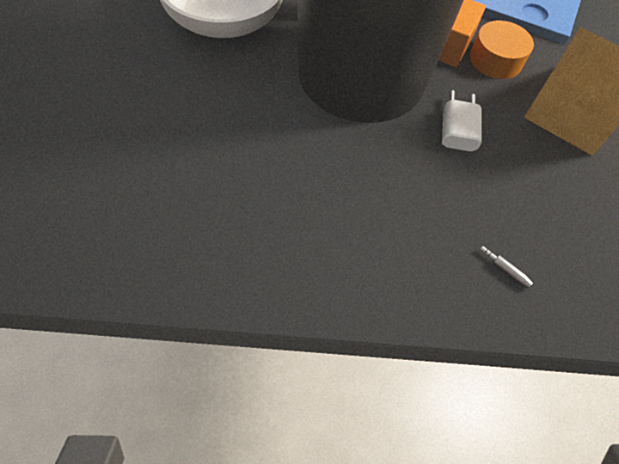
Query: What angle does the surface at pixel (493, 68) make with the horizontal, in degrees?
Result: 90 degrees
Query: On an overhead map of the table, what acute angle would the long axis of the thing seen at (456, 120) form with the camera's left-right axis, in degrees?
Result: 80 degrees
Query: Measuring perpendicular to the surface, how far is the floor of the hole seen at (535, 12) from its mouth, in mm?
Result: 4 millimetres
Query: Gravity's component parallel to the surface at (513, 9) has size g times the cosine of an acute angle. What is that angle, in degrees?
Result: 90 degrees
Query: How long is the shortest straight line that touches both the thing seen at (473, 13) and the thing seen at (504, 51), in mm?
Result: 5 millimetres
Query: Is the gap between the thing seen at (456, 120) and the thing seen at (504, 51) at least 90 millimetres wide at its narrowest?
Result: nope
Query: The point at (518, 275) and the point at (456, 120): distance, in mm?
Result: 143 millimetres
